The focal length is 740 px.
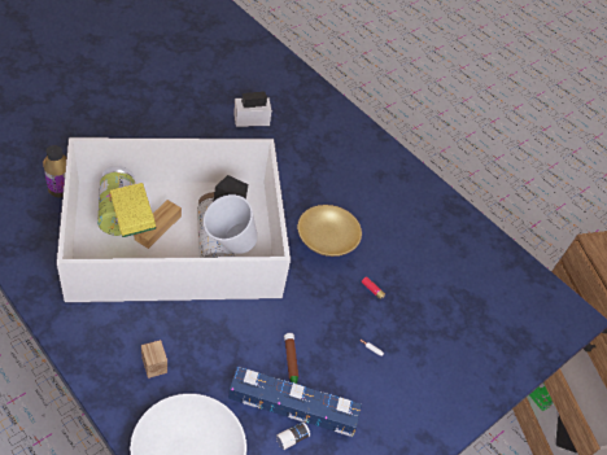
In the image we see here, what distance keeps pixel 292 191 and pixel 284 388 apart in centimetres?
48.0

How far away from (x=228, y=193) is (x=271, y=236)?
0.458ft

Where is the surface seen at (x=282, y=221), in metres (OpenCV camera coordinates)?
(-0.039, -0.012, 1.358)

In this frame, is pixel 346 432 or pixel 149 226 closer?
pixel 346 432

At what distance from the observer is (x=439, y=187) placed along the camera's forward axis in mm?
1637

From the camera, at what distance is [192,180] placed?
5.052ft

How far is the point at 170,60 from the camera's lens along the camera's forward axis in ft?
5.844

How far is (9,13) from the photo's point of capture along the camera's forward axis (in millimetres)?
1810

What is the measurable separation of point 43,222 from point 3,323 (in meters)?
0.947

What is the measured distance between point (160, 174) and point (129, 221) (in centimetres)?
20.9

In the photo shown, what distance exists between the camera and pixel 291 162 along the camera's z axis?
1622 mm

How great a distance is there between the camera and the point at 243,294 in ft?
4.500

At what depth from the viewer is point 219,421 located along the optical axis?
1193 mm

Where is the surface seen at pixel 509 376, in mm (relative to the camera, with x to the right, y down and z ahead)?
(370, 270, 1361)

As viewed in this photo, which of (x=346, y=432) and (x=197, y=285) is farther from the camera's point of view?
(x=197, y=285)

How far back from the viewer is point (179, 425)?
1196 millimetres
